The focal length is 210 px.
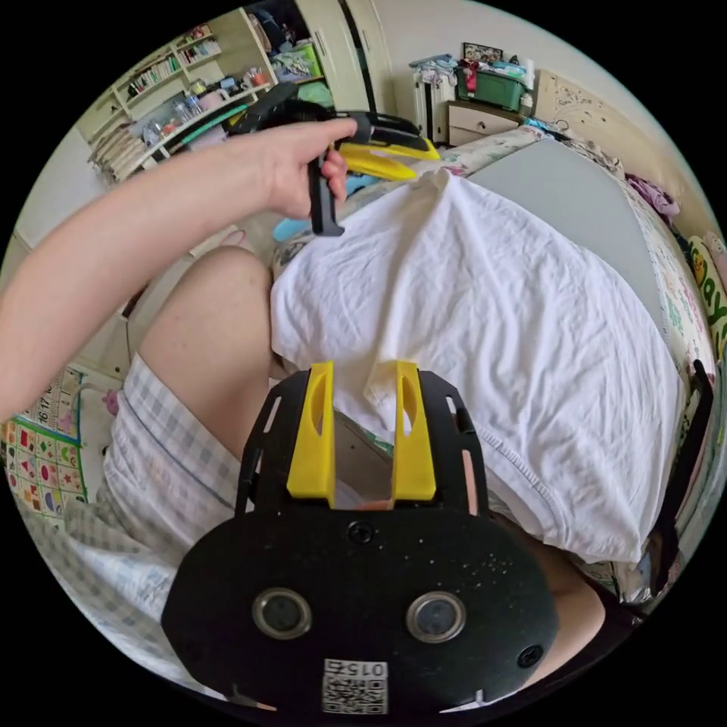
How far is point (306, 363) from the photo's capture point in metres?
0.270

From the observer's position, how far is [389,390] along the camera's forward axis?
0.198 meters

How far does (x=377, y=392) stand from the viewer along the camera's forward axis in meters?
0.203
